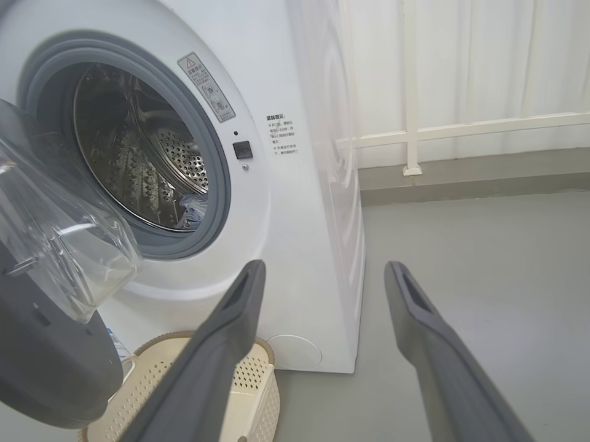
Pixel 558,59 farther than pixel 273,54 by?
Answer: 68.6 centimeters.
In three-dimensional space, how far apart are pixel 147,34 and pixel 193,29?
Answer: 7.3 centimeters.
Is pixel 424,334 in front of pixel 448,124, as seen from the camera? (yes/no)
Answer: Yes.
